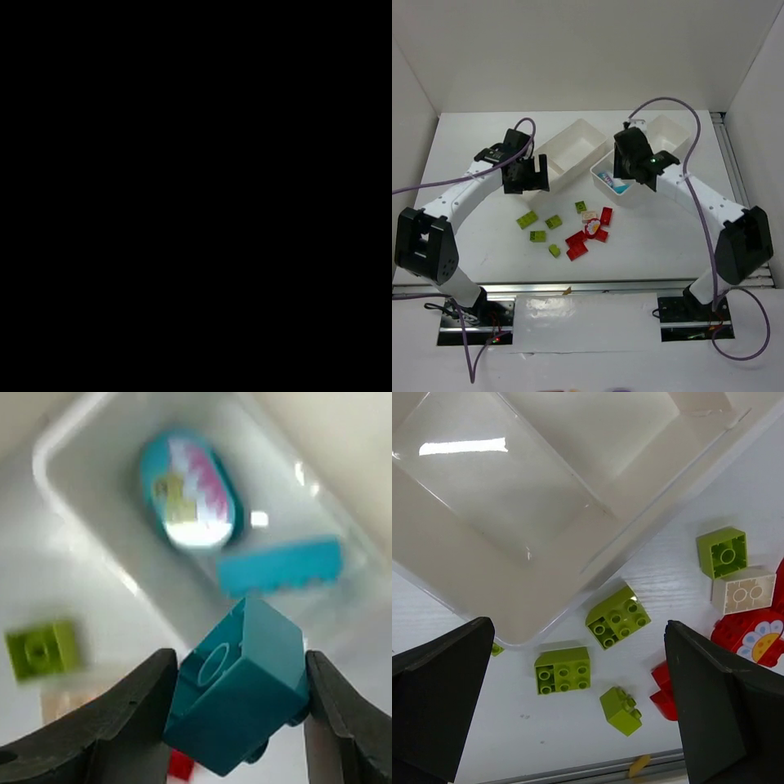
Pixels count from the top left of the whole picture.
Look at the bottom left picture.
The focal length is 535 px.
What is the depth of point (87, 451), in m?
0.233
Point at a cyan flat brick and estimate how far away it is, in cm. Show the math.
Position in the image: (280, 564)
Opposite edges: (217, 578), (342, 557)
Span in the image = √((342 − 217)² + (578 − 557)²) = 127 px
Actual span ≈ 6.3 cm
Distance from the camera = focal length × actual span ÷ span in the image = 535 × 6.3 ÷ 127 = 26.5 cm
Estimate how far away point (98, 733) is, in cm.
8.7
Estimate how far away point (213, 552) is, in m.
0.301
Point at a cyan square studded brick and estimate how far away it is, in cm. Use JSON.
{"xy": [238, 685], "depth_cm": 11.6}
